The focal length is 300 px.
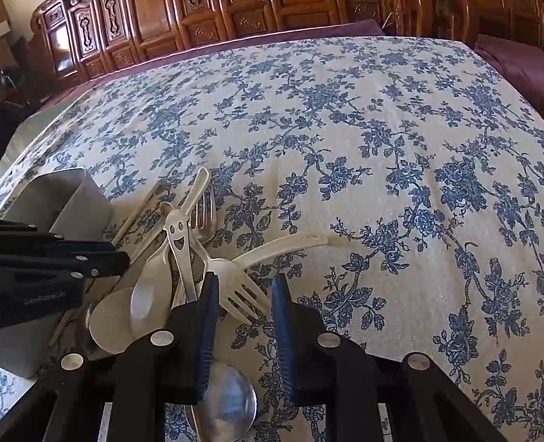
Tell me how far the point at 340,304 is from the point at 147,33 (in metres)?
1.516

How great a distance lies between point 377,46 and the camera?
1.535 feet

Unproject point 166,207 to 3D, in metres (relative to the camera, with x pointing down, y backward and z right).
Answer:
(-0.012, -0.266, -0.099)

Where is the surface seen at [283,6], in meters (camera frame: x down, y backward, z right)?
(-0.882, -0.993, 0.068)

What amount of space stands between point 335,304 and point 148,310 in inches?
4.69

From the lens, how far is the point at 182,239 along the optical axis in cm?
20.6

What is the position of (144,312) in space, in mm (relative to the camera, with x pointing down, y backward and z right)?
(59, -171, -81)

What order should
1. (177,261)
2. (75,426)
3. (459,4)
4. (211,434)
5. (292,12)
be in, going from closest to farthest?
(75,426)
(211,434)
(177,261)
(459,4)
(292,12)

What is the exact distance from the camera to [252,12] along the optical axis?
3.379 feet

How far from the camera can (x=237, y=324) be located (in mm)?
182

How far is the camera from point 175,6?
105.0cm

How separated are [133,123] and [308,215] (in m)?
0.346

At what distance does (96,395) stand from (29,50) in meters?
2.321

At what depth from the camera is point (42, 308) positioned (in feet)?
0.338

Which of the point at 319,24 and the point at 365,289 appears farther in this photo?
the point at 319,24

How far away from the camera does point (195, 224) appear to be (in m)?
0.233

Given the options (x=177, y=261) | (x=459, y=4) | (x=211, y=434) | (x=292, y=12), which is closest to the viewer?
(x=211, y=434)

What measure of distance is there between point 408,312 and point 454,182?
131 millimetres

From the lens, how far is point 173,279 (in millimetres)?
192

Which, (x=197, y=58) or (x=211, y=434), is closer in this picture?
(x=211, y=434)

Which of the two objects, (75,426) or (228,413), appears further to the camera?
(228,413)

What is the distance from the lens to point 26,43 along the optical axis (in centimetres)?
121.9

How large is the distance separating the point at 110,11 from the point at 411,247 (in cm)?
169.1
